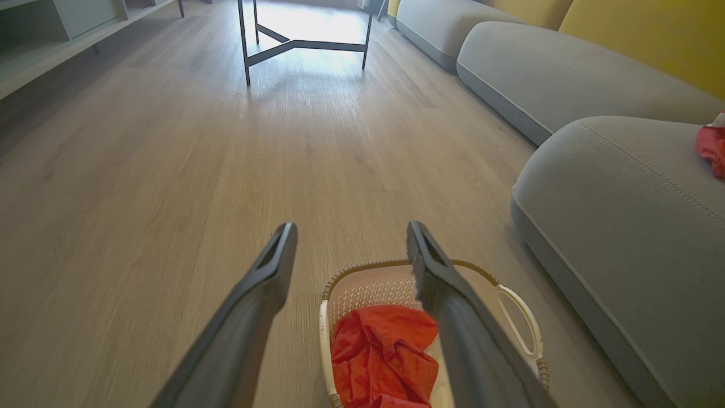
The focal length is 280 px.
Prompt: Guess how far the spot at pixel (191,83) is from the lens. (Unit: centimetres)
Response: ~121.7 cm

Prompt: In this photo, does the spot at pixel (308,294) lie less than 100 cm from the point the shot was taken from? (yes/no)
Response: yes

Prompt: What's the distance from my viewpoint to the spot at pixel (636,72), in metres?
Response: ~0.938 m

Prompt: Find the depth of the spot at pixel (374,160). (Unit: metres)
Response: ~0.952 m

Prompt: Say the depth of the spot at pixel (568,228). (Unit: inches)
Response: ~21.7 in

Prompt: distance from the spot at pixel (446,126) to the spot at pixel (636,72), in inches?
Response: ~26.8 in

